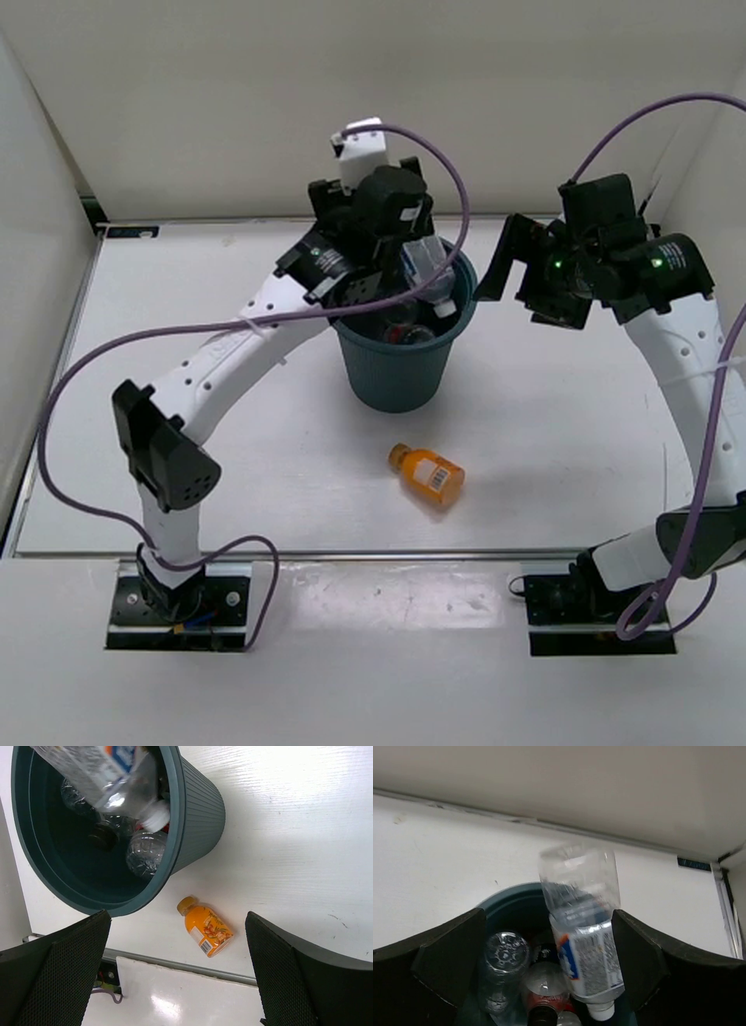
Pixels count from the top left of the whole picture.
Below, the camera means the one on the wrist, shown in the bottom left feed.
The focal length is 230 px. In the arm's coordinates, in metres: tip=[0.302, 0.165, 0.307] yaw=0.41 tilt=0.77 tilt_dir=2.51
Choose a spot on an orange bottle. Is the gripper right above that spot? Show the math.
Orange bottle: pixel (206, 930)
Spot straight below the gripper: (256, 863)
Offset right in the picture ≈ -0.064 m
Offset up in the picture ≈ -0.115 m
Picture right, in the arm's axes = (cos(yaw), sin(yaw)) = (cos(0.41), sin(0.41)) = (0.917, 0.399)
Picture up, in the arm's axes = (-sin(yaw), cos(yaw)) = (-0.399, 0.917)
Move = offset right · picture right + offset up · picture up = -0.064 · (0.917, 0.399) + (-0.115) · (-0.399, 0.917) = (-0.013, -0.131) m
Goal = tip + move = (0.302, 0.165) + (-0.013, -0.131) = (0.289, 0.034) m
Length of the move = √((-0.013)² + (-0.131)²) = 0.132 m
Lined up (within 0.02 m)? 0.132 ≥ 0.02, so no
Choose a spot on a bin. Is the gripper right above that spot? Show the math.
Bin: pixel (195, 811)
Spot straight below the gripper: (256, 863)
Offset right in the picture ≈ -0.038 m
Offset up in the picture ≈ 0.075 m
Picture right, in the arm's axes = (cos(yaw), sin(yaw)) = (cos(0.41), sin(0.41)) = (0.917, 0.399)
Picture up, in the arm's axes = (-sin(yaw), cos(yaw)) = (-0.399, 0.917)
Move = offset right · picture right + offset up · picture up = -0.038 · (0.917, 0.399) + 0.075 · (-0.399, 0.917) = (-0.065, 0.054) m
Goal = tip + move = (0.302, 0.165) + (-0.065, 0.054) = (0.237, 0.219) m
Length of the move = √((-0.065)² + 0.054²) = 0.085 m
Lined up (within 0.02 m)? 0.085 ≥ 0.02, so no
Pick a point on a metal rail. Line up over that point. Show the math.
Metal rail: pixel (176, 966)
Spot straight below the gripper: (256, 863)
Offset right in the picture ≈ -0.167 m
Offset up in the picture ≈ -0.257 m
Picture right, in the arm's axes = (cos(yaw), sin(yaw)) = (cos(0.41), sin(0.41)) = (0.917, 0.399)
Picture up, in the arm's axes = (-sin(yaw), cos(yaw)) = (-0.399, 0.917)
Move = offset right · picture right + offset up · picture up = -0.167 · (0.917, 0.399) + (-0.257) · (-0.399, 0.917) = (-0.051, -0.302) m
Goal = tip + move = (0.302, 0.165) + (-0.051, -0.302) = (0.251, -0.137) m
Length of the move = √((-0.051)² + (-0.302)²) = 0.306 m
Lined up already (within 0.02 m)? 0.306 ≥ 0.02, so no
